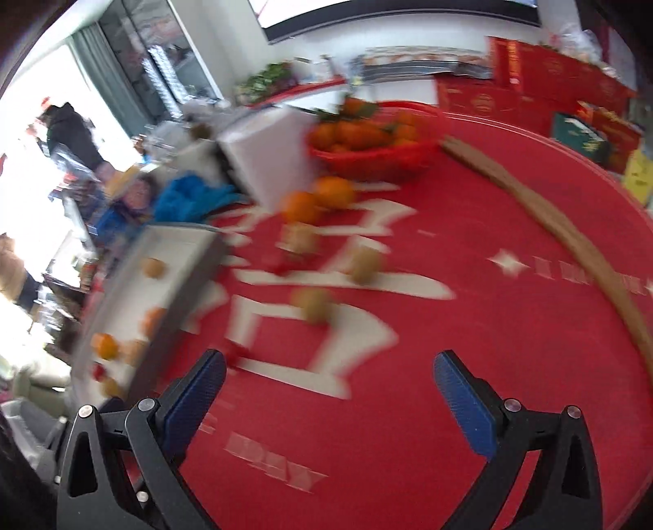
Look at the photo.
What depth does the camera see the tray at <192, 277> at? -> 0.210 m
which of point <498, 100> and the tan fruit at <314, 304> does the camera see from farther away -> point <498, 100>
distance camera point <425, 167> -> 0.238 m
